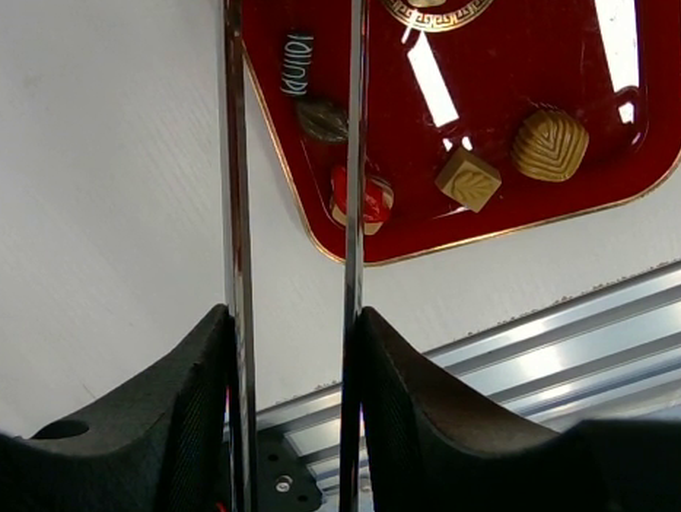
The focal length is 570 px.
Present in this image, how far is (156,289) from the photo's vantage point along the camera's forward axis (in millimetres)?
307

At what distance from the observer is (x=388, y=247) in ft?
0.914

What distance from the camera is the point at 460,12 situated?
23.8 centimetres

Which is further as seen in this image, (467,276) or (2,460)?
(467,276)

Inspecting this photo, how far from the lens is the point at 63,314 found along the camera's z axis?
1.039ft

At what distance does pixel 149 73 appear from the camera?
25.3 cm

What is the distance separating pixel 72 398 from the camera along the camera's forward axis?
1.139 feet

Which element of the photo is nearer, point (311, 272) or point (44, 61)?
point (44, 61)

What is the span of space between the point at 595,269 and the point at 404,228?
3.99 inches

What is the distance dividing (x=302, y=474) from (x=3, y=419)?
0.197m

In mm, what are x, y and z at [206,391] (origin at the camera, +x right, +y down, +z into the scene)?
(-24, 24, 100)

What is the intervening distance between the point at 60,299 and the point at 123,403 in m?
0.260

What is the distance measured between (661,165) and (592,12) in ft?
0.233

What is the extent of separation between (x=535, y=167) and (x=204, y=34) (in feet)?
0.508

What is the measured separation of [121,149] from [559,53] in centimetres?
20.2

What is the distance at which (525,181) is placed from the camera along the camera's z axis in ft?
0.880

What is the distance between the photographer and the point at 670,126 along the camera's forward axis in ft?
0.815

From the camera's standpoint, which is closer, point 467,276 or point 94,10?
point 94,10

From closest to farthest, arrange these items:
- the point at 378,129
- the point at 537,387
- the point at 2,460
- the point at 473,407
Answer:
the point at 2,460
the point at 473,407
the point at 378,129
the point at 537,387

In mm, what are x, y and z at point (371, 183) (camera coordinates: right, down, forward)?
(14, -33, 263)

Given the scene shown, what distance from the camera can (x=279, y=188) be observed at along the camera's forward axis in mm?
279

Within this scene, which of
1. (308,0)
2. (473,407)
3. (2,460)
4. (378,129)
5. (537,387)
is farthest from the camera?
(537,387)

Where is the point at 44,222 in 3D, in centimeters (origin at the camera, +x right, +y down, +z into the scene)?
(-15.5, -1.8, 29.0)
